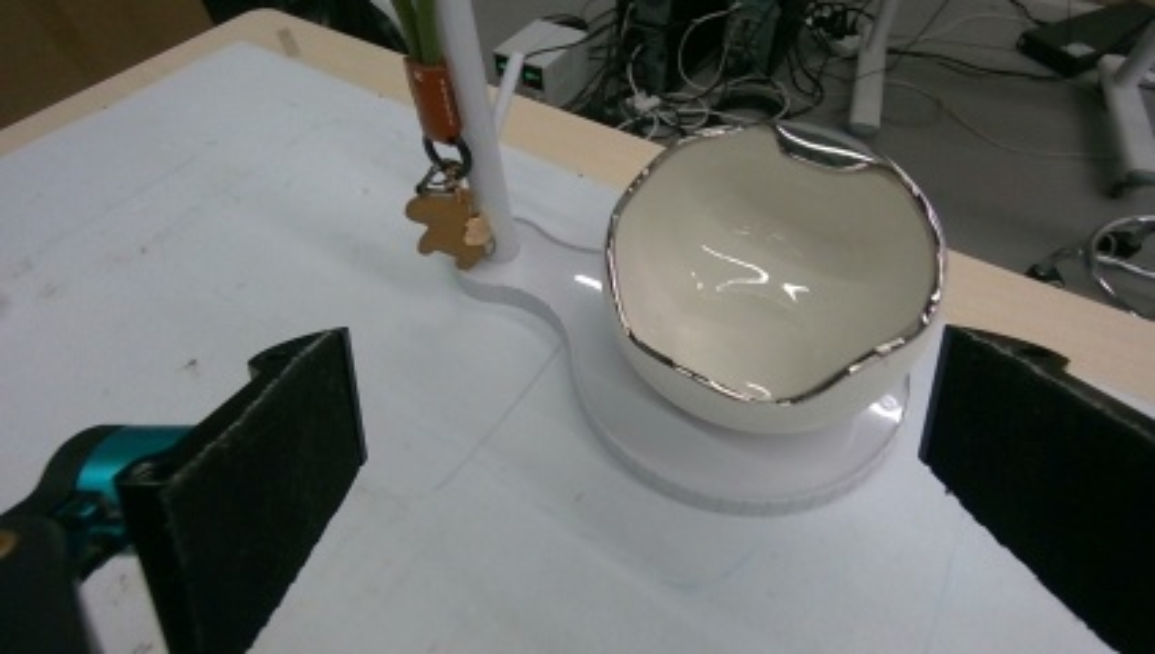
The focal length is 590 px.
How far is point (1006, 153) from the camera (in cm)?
139.3
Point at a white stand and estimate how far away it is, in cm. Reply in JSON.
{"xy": [1120, 72], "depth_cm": 143.4}
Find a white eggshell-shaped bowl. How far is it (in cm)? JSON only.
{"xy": [774, 252], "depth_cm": 29.4}
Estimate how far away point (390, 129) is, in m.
0.452
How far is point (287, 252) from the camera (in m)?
0.373
